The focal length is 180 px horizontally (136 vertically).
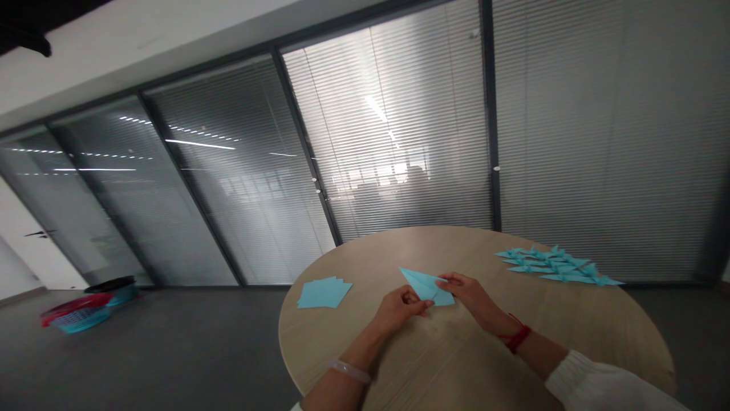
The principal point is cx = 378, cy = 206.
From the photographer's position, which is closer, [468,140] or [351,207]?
[468,140]

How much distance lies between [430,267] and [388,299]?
290 millimetres

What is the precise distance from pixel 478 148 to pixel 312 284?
120.2 cm

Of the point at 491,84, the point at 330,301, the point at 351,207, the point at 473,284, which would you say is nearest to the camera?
the point at 473,284

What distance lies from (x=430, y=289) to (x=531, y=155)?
117.7 cm

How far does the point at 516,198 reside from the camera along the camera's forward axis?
1092 mm

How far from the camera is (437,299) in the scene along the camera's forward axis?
371 mm

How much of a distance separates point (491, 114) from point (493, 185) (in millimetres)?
508

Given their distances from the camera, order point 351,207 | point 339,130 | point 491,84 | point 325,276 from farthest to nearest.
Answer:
point 351,207 > point 339,130 > point 491,84 > point 325,276

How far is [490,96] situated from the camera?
36.22 inches

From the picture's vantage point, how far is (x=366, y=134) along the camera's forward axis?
111.8 centimetres

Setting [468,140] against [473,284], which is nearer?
[473,284]

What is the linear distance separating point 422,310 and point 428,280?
7.1cm

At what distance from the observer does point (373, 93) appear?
1035 mm

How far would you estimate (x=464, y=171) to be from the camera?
1102mm

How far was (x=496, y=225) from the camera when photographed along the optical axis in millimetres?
1159

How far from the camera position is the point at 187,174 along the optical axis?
4.870 ft

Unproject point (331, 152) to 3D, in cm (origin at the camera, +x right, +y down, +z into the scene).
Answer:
(-31.0, -47.2, 120.4)

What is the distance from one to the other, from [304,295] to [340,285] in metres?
0.10

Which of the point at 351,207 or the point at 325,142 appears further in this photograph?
the point at 351,207

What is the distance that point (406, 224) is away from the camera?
1.24 meters

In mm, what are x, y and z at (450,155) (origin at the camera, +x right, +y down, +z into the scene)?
(433, -399, 1084)

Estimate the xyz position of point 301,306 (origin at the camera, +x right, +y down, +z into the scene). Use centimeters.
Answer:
(-20.0, 34.8, 47.8)
